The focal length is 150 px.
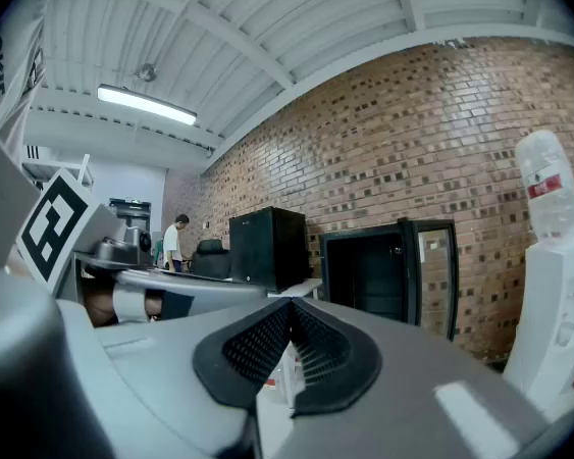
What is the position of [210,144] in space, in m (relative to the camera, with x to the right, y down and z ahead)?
(-1.269, -1.388, 2.191)

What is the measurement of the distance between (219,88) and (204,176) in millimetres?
1516

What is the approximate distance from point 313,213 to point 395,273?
25.95 inches

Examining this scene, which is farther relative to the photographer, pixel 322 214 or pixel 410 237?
pixel 322 214

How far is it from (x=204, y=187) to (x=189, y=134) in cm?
90.2

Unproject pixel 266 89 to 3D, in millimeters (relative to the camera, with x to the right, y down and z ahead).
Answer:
(-262, -1680, 1447)

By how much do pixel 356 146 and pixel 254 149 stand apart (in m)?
1.135

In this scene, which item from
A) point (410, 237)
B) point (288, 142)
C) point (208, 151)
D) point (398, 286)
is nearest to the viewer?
point (410, 237)

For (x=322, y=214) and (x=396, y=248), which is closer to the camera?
(x=396, y=248)

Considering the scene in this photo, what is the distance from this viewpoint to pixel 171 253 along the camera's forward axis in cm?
189.5

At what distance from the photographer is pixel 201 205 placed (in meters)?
2.456

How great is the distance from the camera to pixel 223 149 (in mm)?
2078

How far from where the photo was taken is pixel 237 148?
1842mm

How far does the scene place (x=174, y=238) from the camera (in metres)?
1.900

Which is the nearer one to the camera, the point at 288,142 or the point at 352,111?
the point at 352,111

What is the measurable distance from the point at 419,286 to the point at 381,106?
112.6cm

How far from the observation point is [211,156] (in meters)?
2.345

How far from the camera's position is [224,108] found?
1677 millimetres

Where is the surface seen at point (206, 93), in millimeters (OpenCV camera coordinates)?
(-1006, -1653, 1380)

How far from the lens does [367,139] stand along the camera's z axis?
855 mm

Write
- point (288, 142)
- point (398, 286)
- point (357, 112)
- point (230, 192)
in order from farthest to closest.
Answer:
point (230, 192)
point (288, 142)
point (357, 112)
point (398, 286)

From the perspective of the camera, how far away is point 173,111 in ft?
3.800

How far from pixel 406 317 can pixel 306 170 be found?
1104 millimetres
